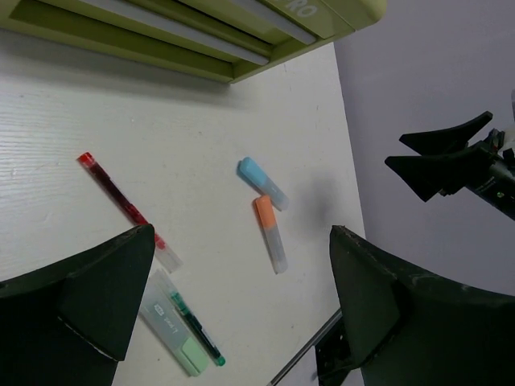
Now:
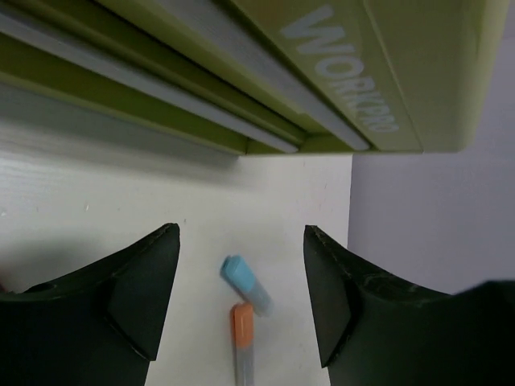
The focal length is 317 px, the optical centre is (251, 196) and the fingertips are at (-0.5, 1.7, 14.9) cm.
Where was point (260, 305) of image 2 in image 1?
[275, 197]
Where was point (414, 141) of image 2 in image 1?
[339, 20]
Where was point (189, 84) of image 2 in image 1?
[164, 10]
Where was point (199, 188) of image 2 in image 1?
[205, 109]
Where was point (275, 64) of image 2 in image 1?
out of view
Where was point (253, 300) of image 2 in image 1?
[268, 192]
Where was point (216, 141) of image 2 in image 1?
[208, 70]
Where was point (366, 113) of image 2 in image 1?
[287, 1]
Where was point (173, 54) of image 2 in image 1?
out of view
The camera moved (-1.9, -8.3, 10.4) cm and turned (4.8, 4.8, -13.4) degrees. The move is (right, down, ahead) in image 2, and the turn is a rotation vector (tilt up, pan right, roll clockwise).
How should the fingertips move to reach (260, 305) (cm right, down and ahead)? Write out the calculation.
Match in image 1: (275, 197)
Lens distortion: small
With the camera's turn undone = (275, 197) rotated by (-4.8, -4.8, 13.4) degrees = (245, 226)
Disparity in y = 226 − 305 = -79 px
Pixels from centre = 226 − 196 = 30 px
Depth = (focal length × move down − pixels from centre × move ahead) ÷ disparity = (317 × (-8.3) − 30 × 10.4) ÷ (-79) = (-2631.1 − 312) ÷ (-79) = -2943.1 ÷ (-79) = 37.3 cm
Right of the camera = (x − centre x) × depth ÷ focal length = (260 − 251) × 37.3 ÷ 317 = 1.1 cm
Down from the camera = (y − centre y) × depth ÷ focal length = (305 − 196) × 37.3 ÷ 317 = 12.8 cm
From the fingertips = (right, down, depth) − fingertips = (1.1, 12.8, 37.3) − (-0.5, 1.7, 14.9) = (1.6, 11.1, 22.4) cm
Between the fingers? no
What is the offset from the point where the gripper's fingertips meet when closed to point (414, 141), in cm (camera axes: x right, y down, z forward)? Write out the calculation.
Match in image 1: (339, 20)
Lens distortion: small
With the camera's turn undone = (339, 20) rotated by (-4.8, -4.8, 13.4) degrees = (341, 77)
Disparity in x = 341 − 414 = -73 px
Pixels from centre = 341 − 251 = 90 px
Depth = (focal length × move right − pixels from centre × move ahead) ÷ disparity = (317 × (-1.9) − 90 × 10.4) ÷ (-73) = (-602.3 − 936) ÷ (-73) = -1538.3 ÷ (-73) = 21.1 cm
Right of the camera = (x − centre x) × depth ÷ focal length = (414 − 251) × 21.1 ÷ 317 = 10.8 cm
Down from the camera = (y − centre y) × depth ÷ focal length = (141 − 196) × 21.1 ÷ 317 = -3.7 cm
From the fingertips = (right, down, depth) − fingertips = (10.8, -3.7, 21.1) − (-0.5, 1.7, 14.9) = (11.3, -5.4, 6.2) cm
Between the fingers? no
